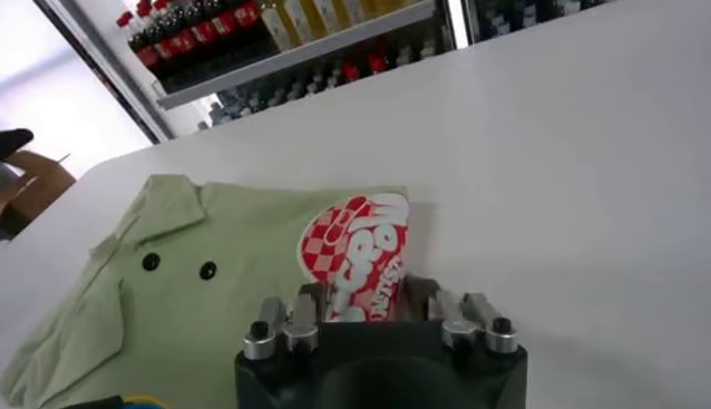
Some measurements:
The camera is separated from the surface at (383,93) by 437 millimeters.
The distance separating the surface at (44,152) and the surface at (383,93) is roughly 2791 millimeters.
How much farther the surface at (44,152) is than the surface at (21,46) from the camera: 472 millimeters.
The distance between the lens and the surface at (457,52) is 440 millimeters.
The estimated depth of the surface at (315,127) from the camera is 441 millimeters.
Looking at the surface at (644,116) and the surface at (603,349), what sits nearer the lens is the surface at (603,349).
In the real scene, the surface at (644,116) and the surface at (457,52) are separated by 229 millimeters, point to point.
